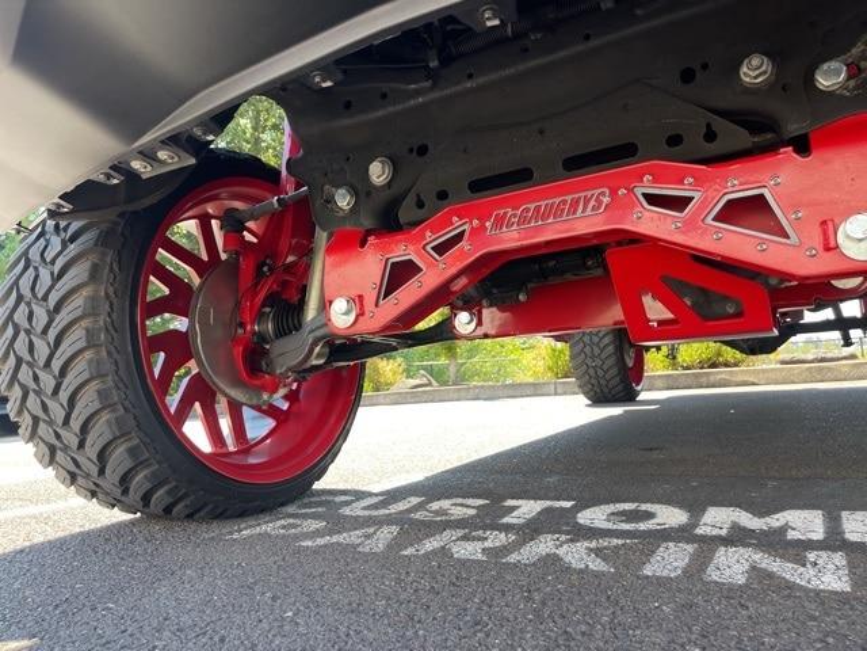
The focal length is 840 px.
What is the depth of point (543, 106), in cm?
157.1
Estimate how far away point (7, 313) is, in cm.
182.6
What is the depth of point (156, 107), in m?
1.350
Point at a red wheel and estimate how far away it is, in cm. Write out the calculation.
Pixel: (190, 389)
Edges: (168, 213), (279, 479)
Span in the image = √((279 − 168)² + (479 − 213)²) = 288 px
Real span ≈ 73.1 cm
Distance from the camera = focal length × real span / span in the image = 840 × 73.1 / 288 = 213.2 cm
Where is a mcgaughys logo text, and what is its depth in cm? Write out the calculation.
Pixel: (550, 210)
Edges: (488, 225), (610, 197)
Span in the image = √((610 − 488)² + (225 − 197)²) = 125 px
Real span ≈ 22.8 cm
Distance from the camera = focal length × real span / span in the image = 840 × 22.8 / 125 = 153.2 cm
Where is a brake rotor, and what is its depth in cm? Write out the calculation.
Pixel: (220, 334)
Edges: (210, 271), (232, 399)
Span in the image = √((232 − 210)² + (399 − 271)²) = 130 px
Real span ≈ 30.1 cm
Distance from the camera = focal length × real span / span in the image = 840 × 30.1 / 130 = 194.5 cm
